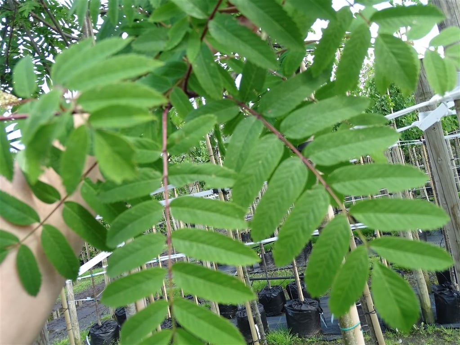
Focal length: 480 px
pixel 305,4 or the bamboo stake seen at 94,288 nearer camera ... Pixel 305,4
depth at the wooden post seen at 106,280 ... 492 cm
more distant of pixel 186,139 / the black plastic pot seen at 303,317 ... The black plastic pot seen at 303,317
pixel 29,216 observed depth ... 159 cm
point-to-point distance the bamboo stake seen at 94,288–the black plastic pot seen at 303,317 ... 206 cm
camera-to-pixel 92,130 distance ... 145 cm
real distance pixel 186,139 to the wooden post seen at 106,280 ... 372 cm
